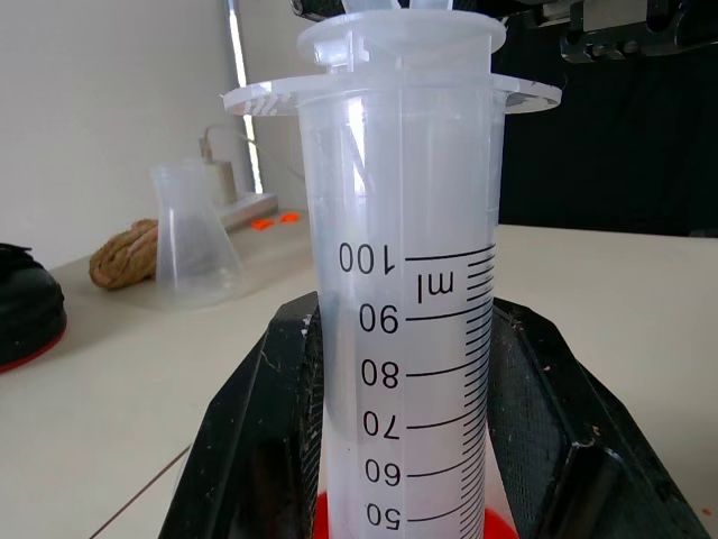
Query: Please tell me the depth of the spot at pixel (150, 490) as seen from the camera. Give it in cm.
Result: 22.4 cm
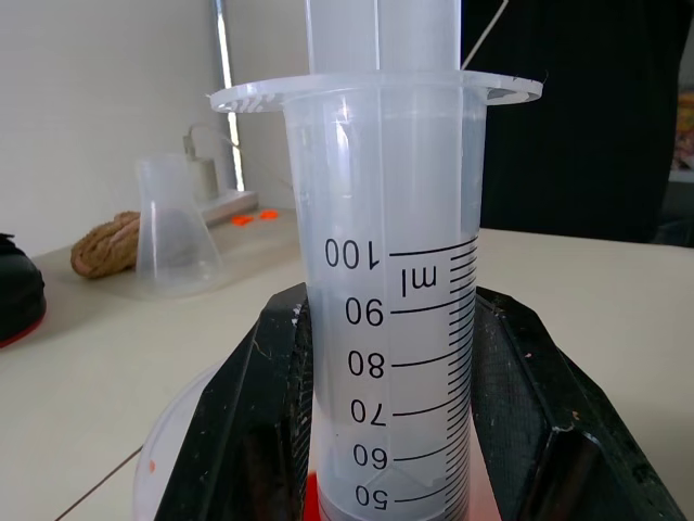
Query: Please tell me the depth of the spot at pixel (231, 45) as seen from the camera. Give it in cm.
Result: 94.5 cm
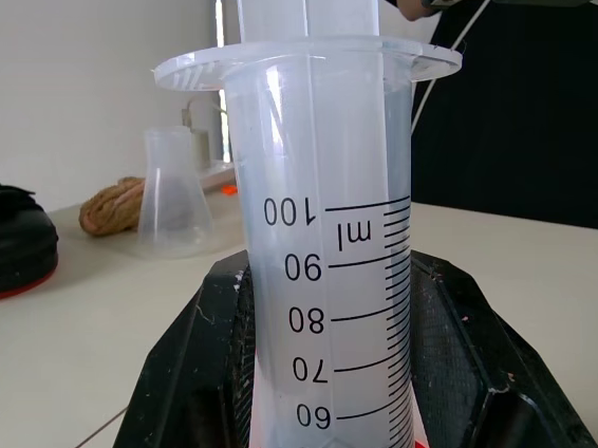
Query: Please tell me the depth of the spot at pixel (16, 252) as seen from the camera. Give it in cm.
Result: 35.4 cm
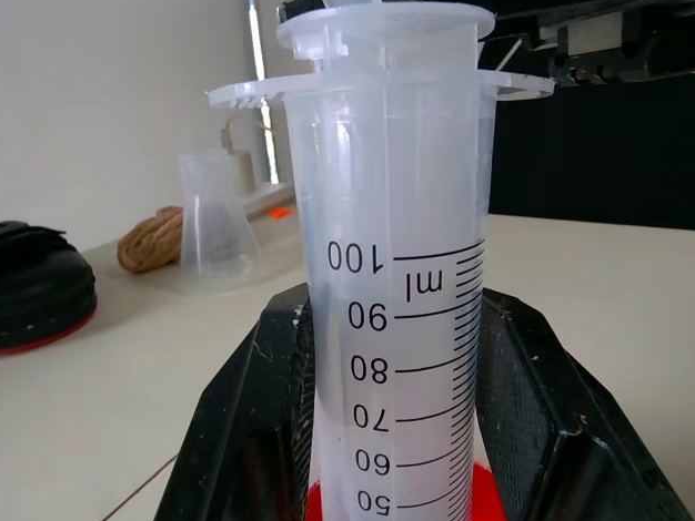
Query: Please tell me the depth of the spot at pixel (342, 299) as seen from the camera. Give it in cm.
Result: 7.8 cm
